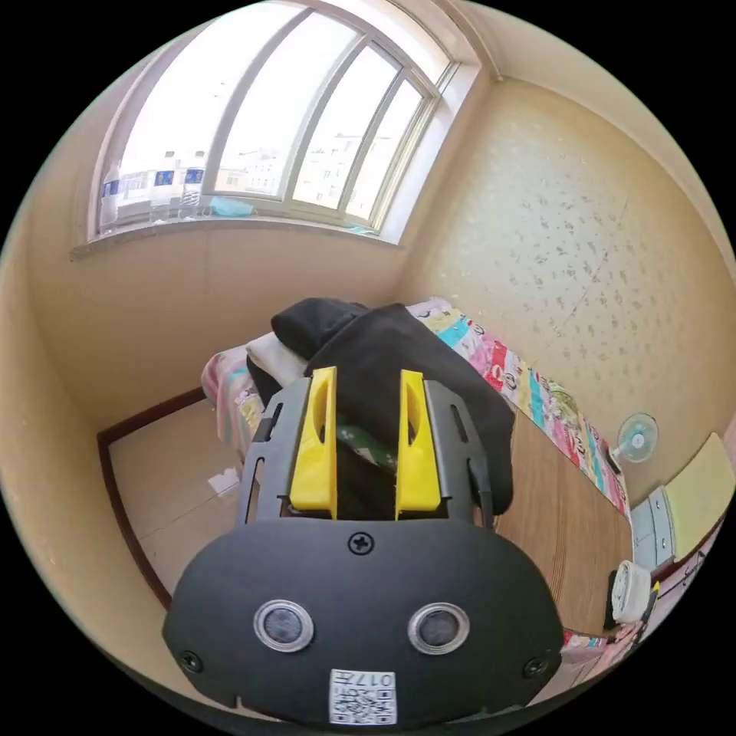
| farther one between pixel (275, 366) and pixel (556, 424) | Pixel (556, 424). |
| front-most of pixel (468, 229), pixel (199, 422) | Pixel (199, 422). |
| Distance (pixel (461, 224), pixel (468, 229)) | 2.8 inches. |
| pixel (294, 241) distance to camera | 40.6 inches. |
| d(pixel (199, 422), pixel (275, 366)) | 42.5 inches. |
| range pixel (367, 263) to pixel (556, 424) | 70.8 inches. |
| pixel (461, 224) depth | 58.3 inches. |
